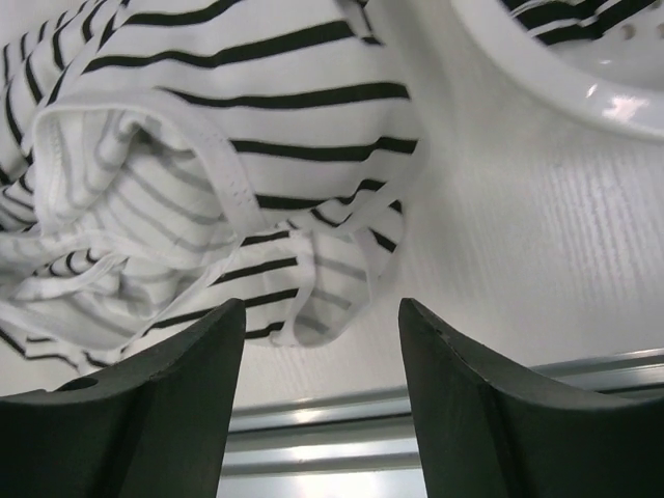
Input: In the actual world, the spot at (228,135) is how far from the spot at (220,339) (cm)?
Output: 6.6
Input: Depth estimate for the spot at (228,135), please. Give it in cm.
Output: 13.3
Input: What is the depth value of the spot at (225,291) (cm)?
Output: 24.7
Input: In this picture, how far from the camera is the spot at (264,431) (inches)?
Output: 10.3
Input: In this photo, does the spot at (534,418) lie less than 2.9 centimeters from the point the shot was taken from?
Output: No
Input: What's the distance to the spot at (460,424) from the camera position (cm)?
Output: 8.5
